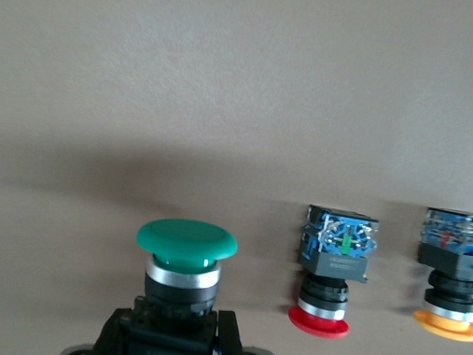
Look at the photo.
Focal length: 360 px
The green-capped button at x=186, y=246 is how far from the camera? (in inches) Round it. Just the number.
5
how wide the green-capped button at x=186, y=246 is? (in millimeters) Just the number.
38
